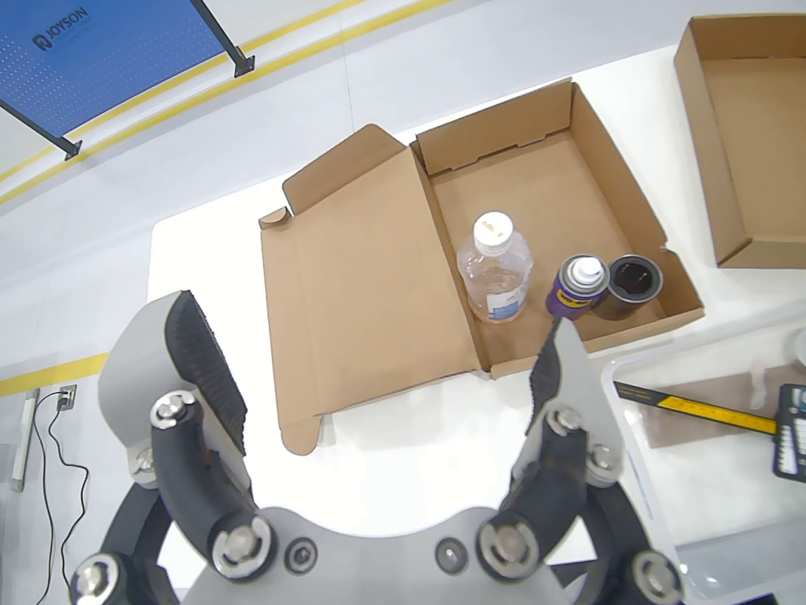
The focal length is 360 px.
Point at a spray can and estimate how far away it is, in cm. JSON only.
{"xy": [582, 277], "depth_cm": 31.9}
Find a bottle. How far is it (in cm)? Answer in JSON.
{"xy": [493, 261], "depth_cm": 29.6}
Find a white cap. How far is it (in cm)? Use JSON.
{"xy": [493, 231], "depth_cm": 27.3}
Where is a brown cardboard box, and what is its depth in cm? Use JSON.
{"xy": [366, 296], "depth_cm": 44.8}
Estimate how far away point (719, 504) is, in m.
0.32
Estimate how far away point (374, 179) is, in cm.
48.4
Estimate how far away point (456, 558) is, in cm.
6.1
